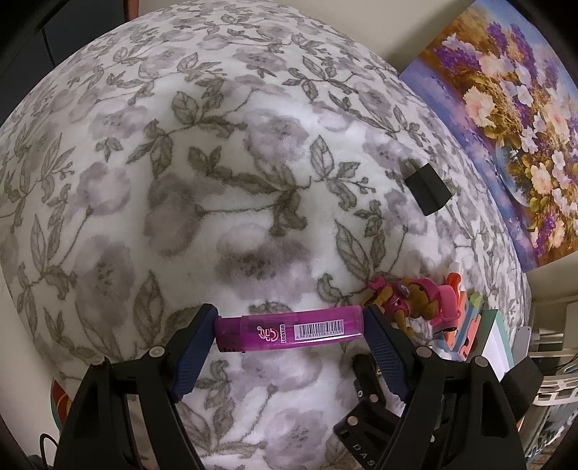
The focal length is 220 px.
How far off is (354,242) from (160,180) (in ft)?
0.567

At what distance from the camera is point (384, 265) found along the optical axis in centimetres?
19.6

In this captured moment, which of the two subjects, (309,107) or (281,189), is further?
(309,107)

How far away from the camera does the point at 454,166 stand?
0.280m

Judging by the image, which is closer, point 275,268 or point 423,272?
point 275,268

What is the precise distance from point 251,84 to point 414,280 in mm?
264

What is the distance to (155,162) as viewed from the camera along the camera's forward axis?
0.500 ft

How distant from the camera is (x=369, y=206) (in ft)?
0.668

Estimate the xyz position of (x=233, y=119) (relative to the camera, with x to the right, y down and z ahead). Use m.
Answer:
(-0.051, -0.122, 0.180)

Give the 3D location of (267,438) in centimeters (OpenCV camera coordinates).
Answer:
(-1.7, 15.8, 13.5)

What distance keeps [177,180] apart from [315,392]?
20.5 cm

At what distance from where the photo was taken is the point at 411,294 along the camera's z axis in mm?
172

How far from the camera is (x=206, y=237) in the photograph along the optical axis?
6.14 inches

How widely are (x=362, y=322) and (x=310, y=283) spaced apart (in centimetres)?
6.7

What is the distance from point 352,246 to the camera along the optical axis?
18.9 centimetres

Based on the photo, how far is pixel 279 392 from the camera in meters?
0.147

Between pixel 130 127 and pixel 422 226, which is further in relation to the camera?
pixel 422 226
